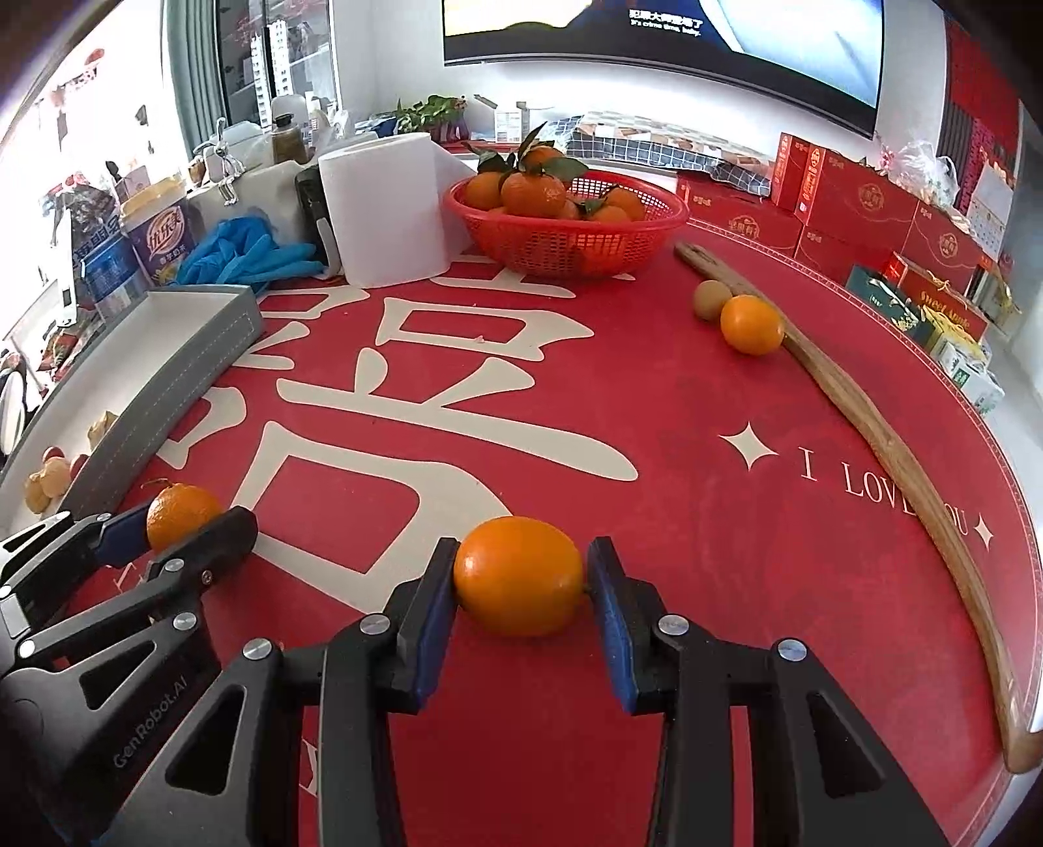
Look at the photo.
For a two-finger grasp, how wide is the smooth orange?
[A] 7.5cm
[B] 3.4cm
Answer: B
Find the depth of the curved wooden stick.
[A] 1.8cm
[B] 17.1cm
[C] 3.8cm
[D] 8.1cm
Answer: B
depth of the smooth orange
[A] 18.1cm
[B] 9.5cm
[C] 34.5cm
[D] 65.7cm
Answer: B
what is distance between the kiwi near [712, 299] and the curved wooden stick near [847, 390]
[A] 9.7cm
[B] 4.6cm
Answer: A
